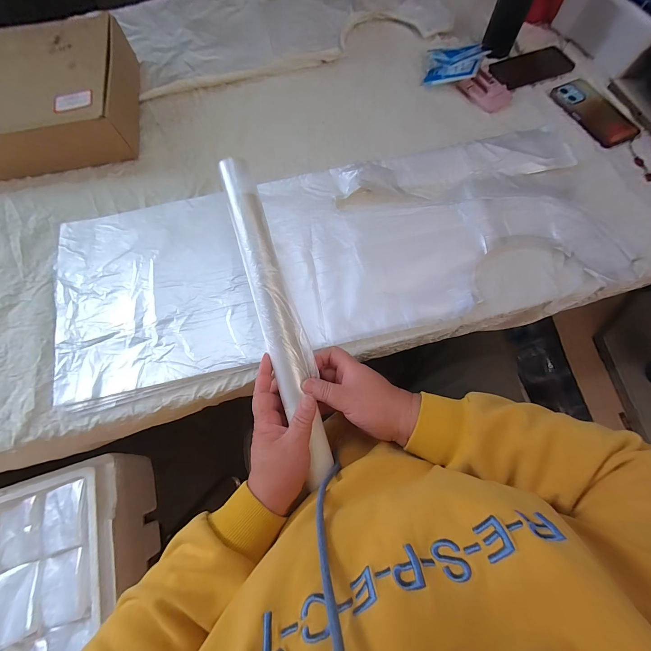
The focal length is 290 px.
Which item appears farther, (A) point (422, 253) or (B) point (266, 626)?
(A) point (422, 253)

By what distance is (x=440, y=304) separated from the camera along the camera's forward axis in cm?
42.3

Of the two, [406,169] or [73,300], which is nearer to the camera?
[73,300]

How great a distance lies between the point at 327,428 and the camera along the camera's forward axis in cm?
41.4

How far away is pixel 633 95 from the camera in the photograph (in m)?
0.530

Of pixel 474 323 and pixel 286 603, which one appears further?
pixel 474 323

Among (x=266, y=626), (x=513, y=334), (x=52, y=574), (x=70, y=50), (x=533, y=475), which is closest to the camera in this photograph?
(x=266, y=626)

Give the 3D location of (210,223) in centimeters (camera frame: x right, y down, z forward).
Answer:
(-18.6, -16.6, 47.7)

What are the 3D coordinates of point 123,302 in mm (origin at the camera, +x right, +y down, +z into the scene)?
(-300, -34, 436)

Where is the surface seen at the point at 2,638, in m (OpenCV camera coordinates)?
(-0.421, 0.409, 0.384)

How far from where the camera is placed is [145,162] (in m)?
0.533

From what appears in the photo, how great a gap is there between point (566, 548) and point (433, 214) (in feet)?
1.418

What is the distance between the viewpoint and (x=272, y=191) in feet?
1.621

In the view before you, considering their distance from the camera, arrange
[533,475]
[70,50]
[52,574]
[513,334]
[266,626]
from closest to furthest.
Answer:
[266,626] < [533,475] < [52,574] < [70,50] < [513,334]

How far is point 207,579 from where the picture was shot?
261 mm

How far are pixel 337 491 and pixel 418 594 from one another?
0.115m

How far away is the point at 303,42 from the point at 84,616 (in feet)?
3.328

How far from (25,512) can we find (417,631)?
567 millimetres

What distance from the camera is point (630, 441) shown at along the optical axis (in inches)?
10.19

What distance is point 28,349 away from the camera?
42.2 cm

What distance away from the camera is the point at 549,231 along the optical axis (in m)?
0.457

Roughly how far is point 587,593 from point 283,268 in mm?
427

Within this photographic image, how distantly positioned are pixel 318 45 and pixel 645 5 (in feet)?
1.868
